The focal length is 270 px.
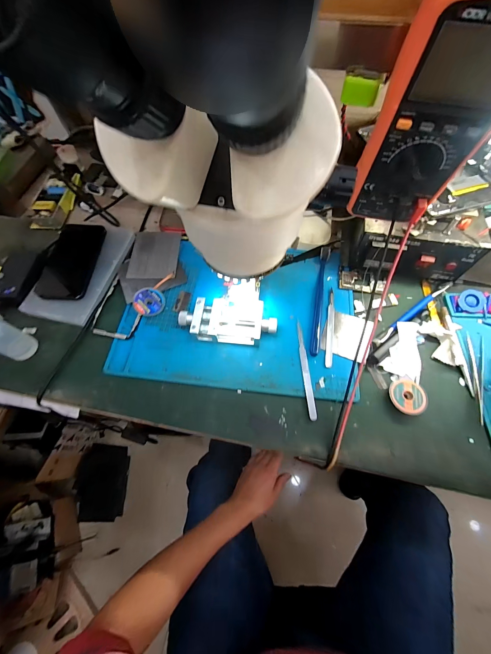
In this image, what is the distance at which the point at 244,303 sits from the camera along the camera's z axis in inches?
15.33

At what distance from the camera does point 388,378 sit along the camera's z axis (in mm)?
363

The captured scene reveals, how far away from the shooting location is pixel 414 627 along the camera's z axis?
419 mm

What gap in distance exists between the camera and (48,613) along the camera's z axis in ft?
2.530

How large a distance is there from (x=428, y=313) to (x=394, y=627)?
0.488 m

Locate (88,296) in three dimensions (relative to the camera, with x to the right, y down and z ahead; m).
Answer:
(-0.243, -0.048, 0.417)

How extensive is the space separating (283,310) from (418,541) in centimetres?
48.8

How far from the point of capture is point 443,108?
204 millimetres

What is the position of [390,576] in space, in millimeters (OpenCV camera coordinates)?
(248, 425, 461)

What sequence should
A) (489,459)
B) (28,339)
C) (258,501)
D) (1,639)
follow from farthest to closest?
1. (1,639)
2. (258,501)
3. (28,339)
4. (489,459)

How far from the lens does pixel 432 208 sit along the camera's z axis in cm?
34.3

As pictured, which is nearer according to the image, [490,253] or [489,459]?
[489,459]

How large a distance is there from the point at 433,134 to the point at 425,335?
0.856 feet

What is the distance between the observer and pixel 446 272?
398 mm

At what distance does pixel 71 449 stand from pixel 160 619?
735 millimetres

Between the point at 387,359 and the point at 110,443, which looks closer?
the point at 387,359

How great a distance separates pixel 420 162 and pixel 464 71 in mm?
66

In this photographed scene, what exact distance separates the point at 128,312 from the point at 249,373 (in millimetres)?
210

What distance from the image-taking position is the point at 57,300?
0.412 metres

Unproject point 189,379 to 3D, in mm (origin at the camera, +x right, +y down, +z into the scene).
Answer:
(-76, 72, 370)

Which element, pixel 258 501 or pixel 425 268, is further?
pixel 258 501

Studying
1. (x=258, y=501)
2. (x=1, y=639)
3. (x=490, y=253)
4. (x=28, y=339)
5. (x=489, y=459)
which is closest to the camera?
(x=489, y=459)

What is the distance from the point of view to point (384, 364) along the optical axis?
370 millimetres
